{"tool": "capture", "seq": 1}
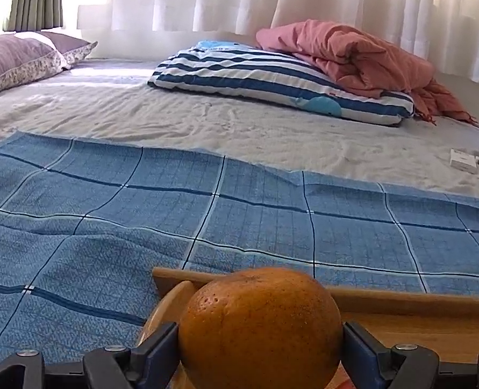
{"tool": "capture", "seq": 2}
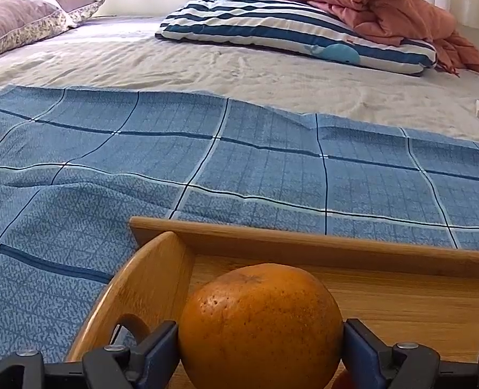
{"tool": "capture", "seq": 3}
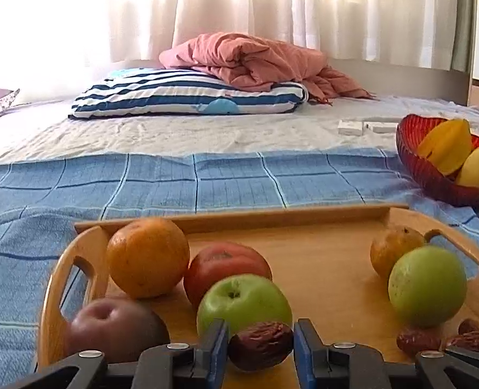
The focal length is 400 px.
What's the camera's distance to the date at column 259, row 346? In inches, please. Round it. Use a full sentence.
In this image, the depth of the date at column 259, row 346 is roughly 6 in.
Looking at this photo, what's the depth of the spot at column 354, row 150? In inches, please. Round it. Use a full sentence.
The depth of the spot at column 354, row 150 is 28 in.
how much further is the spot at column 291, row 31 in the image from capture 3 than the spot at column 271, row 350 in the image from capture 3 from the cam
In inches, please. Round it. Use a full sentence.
Compared with the spot at column 271, row 350 in the image from capture 3, the spot at column 291, row 31 in the image from capture 3 is farther from the lens by 60 in.
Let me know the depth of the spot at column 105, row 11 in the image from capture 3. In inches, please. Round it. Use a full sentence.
Measured from the camera, the spot at column 105, row 11 in the image from capture 3 is 59 in away.
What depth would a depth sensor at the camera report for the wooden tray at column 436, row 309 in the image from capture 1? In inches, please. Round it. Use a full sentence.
The estimated depth of the wooden tray at column 436, row 309 in the image from capture 1 from the camera is 12 in.
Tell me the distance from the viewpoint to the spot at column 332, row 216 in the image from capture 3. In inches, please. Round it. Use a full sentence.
The photo places the spot at column 332, row 216 in the image from capture 3 at a depth of 18 in.
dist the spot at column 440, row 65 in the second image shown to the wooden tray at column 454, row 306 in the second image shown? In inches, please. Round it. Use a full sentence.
Taking depth into account, the spot at column 440, row 65 in the second image shown and the wooden tray at column 454, row 306 in the second image shown are 43 in apart.
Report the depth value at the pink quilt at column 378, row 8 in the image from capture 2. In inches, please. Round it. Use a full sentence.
The pink quilt at column 378, row 8 in the image from capture 2 has a depth from the camera of 35 in.
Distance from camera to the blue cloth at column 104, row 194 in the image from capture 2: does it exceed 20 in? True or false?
false
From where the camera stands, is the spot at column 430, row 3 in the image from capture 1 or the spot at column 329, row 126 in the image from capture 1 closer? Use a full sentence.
Between the spot at column 430, row 3 in the image from capture 1 and the spot at column 329, row 126 in the image from capture 1, the one closer to the camera is the spot at column 329, row 126 in the image from capture 1.
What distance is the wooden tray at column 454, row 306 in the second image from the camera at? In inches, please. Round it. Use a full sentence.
Judging by eye, the wooden tray at column 454, row 306 in the second image is 9 in from the camera.
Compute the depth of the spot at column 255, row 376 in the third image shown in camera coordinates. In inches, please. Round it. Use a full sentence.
The depth of the spot at column 255, row 376 in the third image shown is 9 in.
